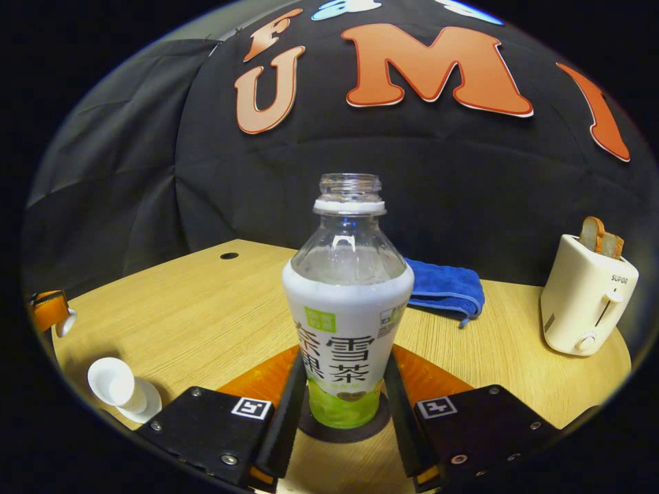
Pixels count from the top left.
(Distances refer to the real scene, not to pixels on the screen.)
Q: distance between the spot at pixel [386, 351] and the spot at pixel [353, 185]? Roughly 0.086 metres.
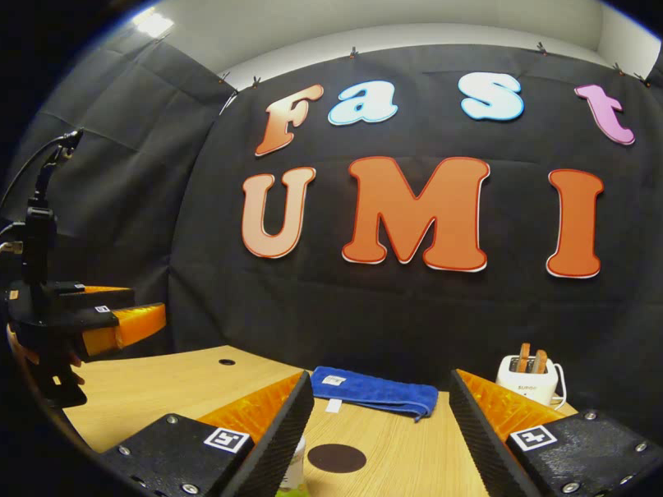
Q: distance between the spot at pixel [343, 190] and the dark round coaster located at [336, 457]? Roughly 0.697 metres.
